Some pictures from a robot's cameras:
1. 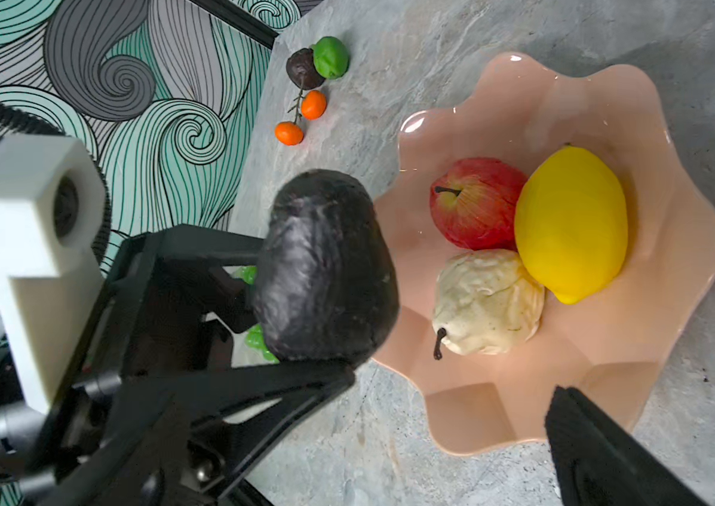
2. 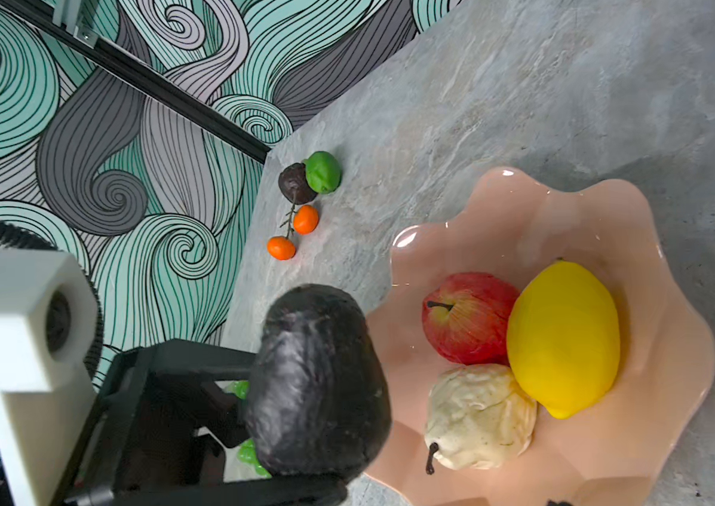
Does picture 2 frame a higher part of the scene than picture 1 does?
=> Yes.
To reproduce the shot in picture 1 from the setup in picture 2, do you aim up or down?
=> Down.
